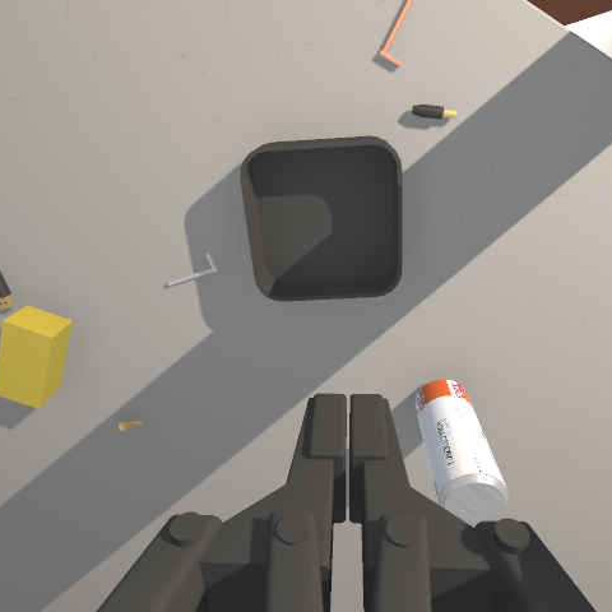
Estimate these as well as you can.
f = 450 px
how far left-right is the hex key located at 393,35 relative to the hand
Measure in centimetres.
3.0 centimetres right
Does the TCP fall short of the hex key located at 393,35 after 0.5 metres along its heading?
no
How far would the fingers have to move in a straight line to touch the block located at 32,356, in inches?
16.6 inches
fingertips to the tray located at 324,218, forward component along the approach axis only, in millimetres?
303 millimetres
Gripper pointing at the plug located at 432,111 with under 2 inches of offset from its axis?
no
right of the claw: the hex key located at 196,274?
no
